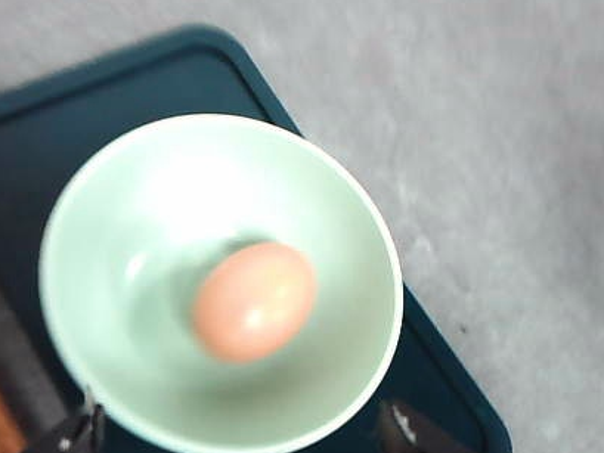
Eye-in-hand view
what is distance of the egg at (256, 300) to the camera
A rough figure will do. 28 centimetres
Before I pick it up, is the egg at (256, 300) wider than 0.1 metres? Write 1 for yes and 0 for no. 0
